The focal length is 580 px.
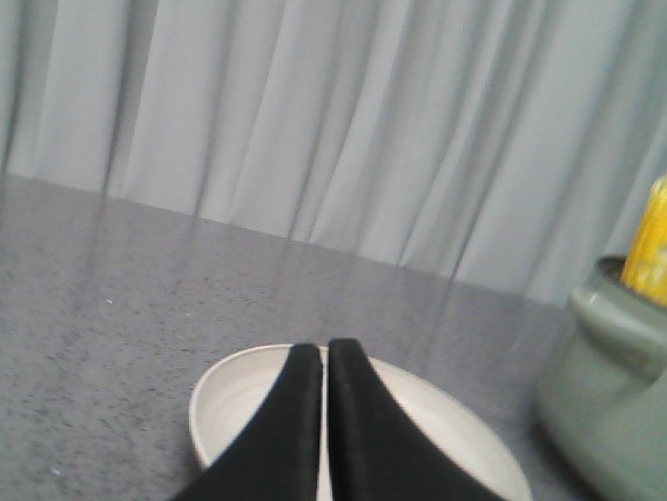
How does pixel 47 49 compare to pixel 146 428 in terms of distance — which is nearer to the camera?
pixel 146 428

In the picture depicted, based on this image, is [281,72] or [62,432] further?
[281,72]

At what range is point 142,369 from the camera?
38.5cm

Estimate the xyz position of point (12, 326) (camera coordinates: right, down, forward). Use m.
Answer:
(-0.216, 0.051, 0.392)

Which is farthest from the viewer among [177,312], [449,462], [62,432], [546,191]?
[546,191]

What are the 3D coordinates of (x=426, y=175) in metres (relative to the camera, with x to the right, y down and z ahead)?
(0.126, -0.101, 0.786)

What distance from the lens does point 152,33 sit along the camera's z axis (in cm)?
70.1

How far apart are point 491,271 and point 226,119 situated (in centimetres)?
42.1

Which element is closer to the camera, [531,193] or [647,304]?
[647,304]

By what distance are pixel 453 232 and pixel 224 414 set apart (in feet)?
1.773

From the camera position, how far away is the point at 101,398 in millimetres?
346

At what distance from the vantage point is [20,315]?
1.336ft

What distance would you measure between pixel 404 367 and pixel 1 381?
11.88 inches

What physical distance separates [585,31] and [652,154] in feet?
0.629

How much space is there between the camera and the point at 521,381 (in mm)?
544

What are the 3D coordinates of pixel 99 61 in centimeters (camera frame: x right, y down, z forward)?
(-28.1, -22.7, 69.4)

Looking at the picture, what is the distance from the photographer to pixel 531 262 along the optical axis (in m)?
0.832

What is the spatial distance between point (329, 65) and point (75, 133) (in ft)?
1.074

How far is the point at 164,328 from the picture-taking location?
1.471 feet

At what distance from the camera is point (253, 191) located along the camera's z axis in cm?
76.3

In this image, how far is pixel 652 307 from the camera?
0.364m

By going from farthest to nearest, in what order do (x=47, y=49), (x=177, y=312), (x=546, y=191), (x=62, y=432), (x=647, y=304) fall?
(x=546, y=191), (x=47, y=49), (x=177, y=312), (x=647, y=304), (x=62, y=432)

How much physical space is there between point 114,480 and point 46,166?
552 millimetres
